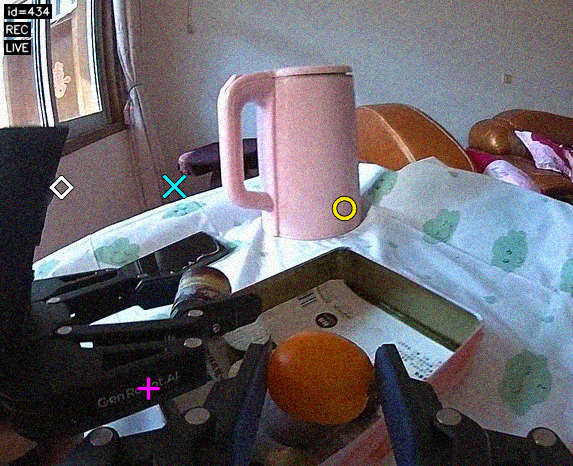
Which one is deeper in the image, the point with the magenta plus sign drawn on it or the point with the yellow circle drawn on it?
The point with the yellow circle drawn on it
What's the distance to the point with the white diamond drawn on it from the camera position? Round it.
Roughly 128 cm
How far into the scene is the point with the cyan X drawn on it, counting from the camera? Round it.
Roughly 220 cm
